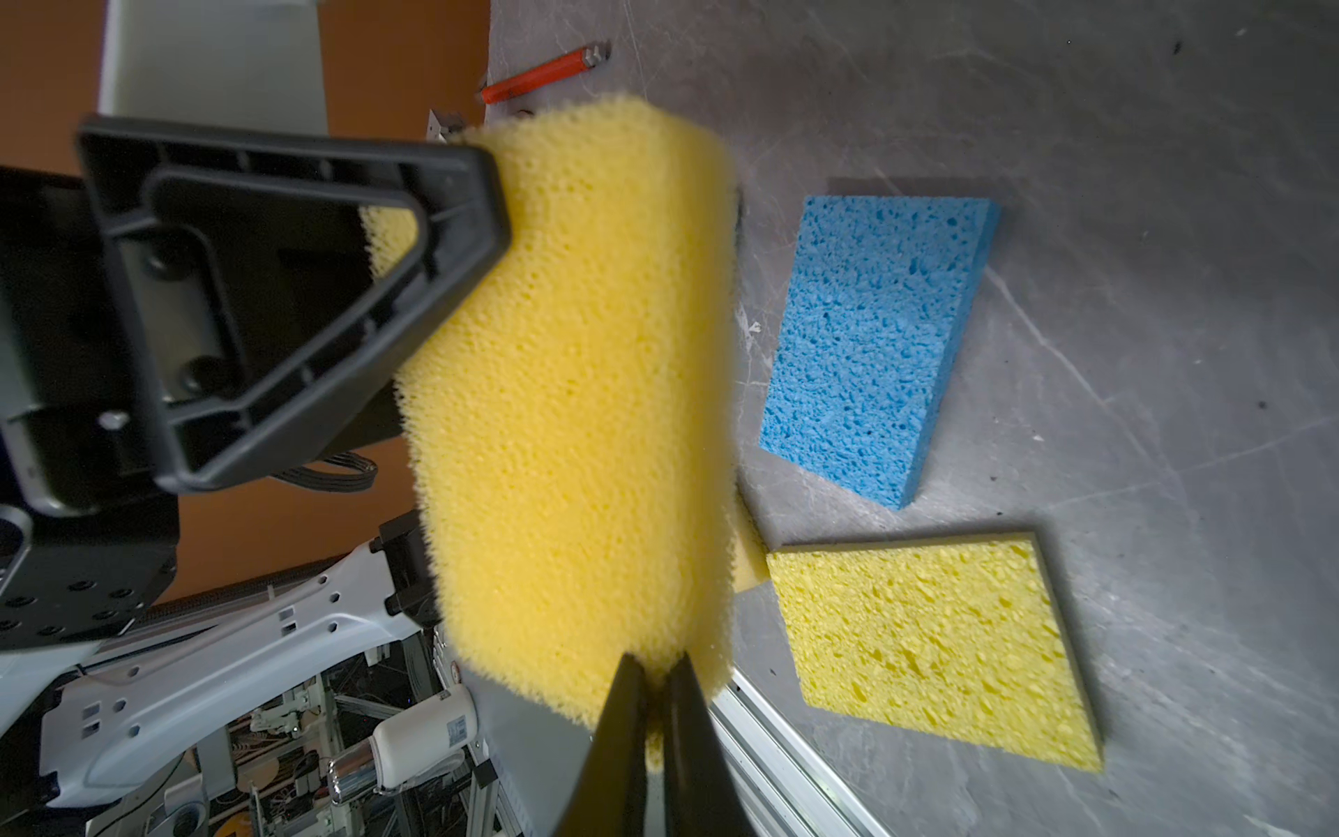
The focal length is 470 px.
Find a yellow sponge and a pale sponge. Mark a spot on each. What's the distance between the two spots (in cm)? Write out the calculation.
Yellow sponge: at (927, 637), depth ≈ 20.0 cm
Pale sponge: at (565, 393), depth ≈ 8.5 cm
Difference in the image plane ≈ 16.4 cm
Depth difference = 20.0 - 8.5 = 11.5 cm
Distance = √(difference in the image plane² + depth difference²) = √(16.4² + 11.5²) = 20.0 cm
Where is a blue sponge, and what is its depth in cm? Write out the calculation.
Pixel: (890, 257)
Edge pixels: (786, 308), (952, 357)
Size in the image = √((952 - 786)² + (357 - 308)²) = 173 px
Actual size ≈ 7.5 cm
Distance = focal length × actual size / size in the image = 470 × 7.5 / 173 = 20.4 cm
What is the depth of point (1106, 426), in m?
0.164
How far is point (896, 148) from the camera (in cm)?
20.4
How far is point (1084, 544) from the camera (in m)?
0.172
